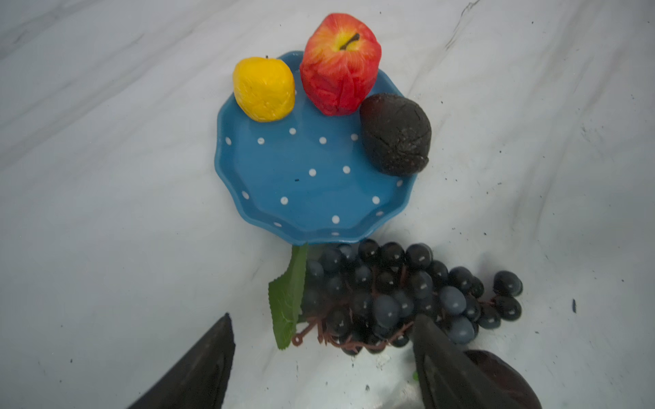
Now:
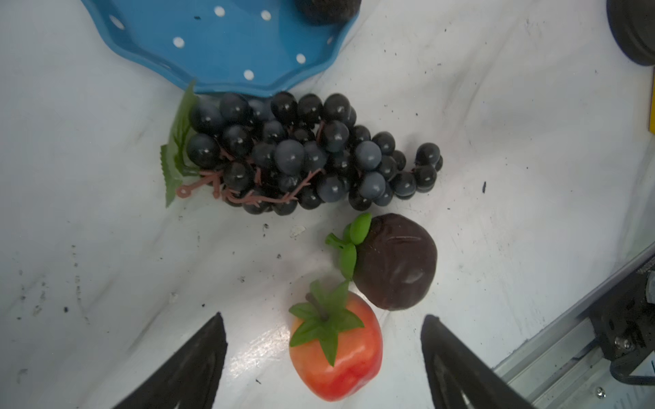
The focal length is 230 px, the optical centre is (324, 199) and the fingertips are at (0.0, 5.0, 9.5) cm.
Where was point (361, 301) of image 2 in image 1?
out of view
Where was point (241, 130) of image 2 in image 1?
[338, 279]
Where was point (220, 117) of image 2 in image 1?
[322, 271]
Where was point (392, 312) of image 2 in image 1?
out of view
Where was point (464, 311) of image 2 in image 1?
out of view
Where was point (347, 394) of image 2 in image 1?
out of view
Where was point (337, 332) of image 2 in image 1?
out of view
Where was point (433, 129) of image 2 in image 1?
[504, 246]
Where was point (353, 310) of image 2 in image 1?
out of view
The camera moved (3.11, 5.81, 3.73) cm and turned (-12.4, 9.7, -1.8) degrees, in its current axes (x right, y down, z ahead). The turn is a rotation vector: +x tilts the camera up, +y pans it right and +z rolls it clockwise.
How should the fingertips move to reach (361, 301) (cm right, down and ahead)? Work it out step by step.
Match in image 1: out of view, so can't triangulate
Estimated depth ~ 15.0 cm
Right of the camera ~ 2.4 cm
Down from the camera ~ 6.2 cm
From the fingertips = (right, down, depth) - fingertips = (2.4, 6.2, 15.0) - (0.0, 5.0, 9.5) = (2.4, 1.2, 5.5) cm
Between the fingers? no
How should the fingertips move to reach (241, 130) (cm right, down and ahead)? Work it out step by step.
Match in image 1: (338, 279)
Lens distortion: small, but non-square pixels can throw off triangulation
Estimated depth ~ 14.1 cm
Right of the camera ~ -5.1 cm
Down from the camera ~ -4.0 cm
From the fingertips = (right, down, depth) - fingertips = (-5.1, -4.0, 14.1) - (0.0, 5.0, 9.5) = (-5.1, -9.0, 4.6) cm
Between the fingers? no
